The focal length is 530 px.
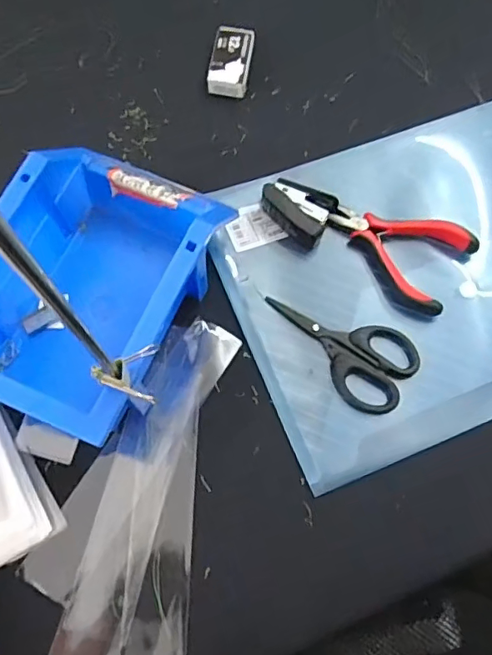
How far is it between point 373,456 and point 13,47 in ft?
1.492

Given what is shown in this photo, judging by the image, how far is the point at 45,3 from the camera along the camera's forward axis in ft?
1.572

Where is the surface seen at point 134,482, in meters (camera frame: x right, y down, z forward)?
(-0.074, 0.103, 0.349)

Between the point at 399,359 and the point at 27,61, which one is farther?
the point at 27,61

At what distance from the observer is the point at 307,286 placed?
0.398 m

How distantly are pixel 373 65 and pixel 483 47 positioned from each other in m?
0.108

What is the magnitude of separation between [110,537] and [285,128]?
13.51 inches

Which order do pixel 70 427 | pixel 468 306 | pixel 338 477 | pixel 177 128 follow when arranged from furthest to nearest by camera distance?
pixel 177 128 > pixel 468 306 > pixel 338 477 > pixel 70 427

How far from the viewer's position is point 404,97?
45.9cm

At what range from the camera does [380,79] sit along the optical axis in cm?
46.4

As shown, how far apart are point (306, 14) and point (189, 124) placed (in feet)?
0.529

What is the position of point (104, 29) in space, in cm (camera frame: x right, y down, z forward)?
(-12.6, -26.6, 47.0)

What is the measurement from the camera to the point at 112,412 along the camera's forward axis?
11.25 inches

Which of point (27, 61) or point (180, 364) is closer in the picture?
point (180, 364)

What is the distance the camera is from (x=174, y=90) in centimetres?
45.3

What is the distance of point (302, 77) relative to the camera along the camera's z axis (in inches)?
18.15

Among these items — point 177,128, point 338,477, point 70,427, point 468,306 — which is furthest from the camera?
point 177,128

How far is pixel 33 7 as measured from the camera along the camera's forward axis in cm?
47.7

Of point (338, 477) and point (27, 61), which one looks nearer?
point (338, 477)

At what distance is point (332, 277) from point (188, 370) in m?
0.130

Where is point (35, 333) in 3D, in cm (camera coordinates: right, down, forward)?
(-14.9, 0.4, 37.4)

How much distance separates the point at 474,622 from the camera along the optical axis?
43.0cm

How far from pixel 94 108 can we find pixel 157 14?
11.4 centimetres
